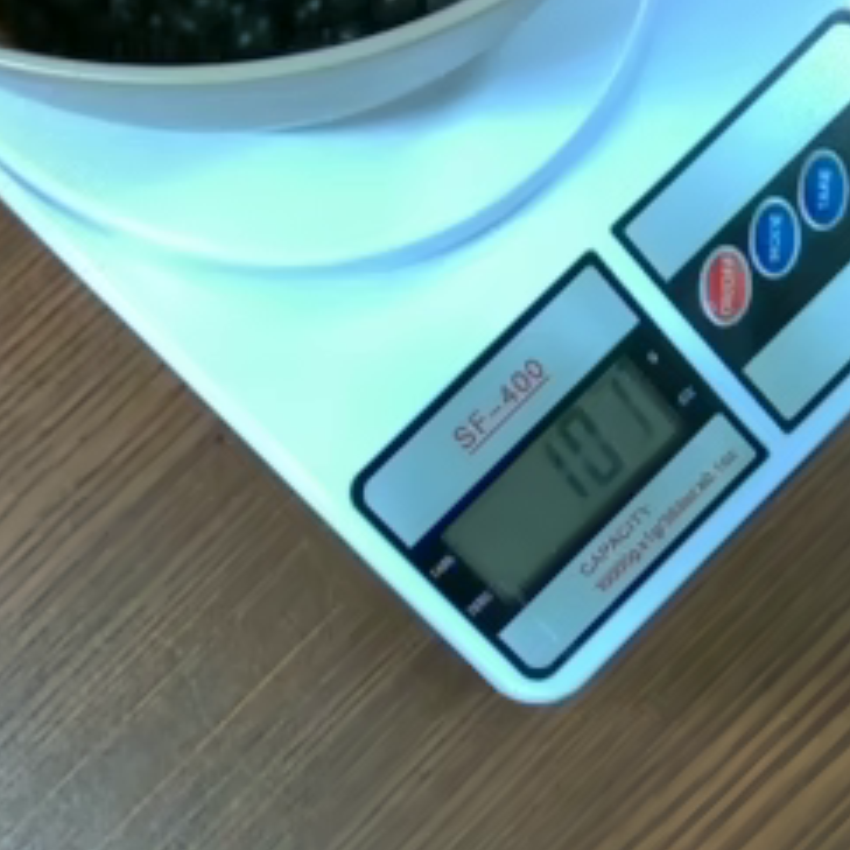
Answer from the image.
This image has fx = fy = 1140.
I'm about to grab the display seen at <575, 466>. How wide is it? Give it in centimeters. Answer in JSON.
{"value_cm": 2.1}

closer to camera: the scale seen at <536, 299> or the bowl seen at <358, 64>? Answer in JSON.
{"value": "bowl"}

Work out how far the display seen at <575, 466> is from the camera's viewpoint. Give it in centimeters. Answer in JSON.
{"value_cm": 22.7}

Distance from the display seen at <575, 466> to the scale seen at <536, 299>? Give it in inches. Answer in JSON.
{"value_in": 1.3}

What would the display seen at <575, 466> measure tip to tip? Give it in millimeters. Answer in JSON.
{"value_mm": 50}

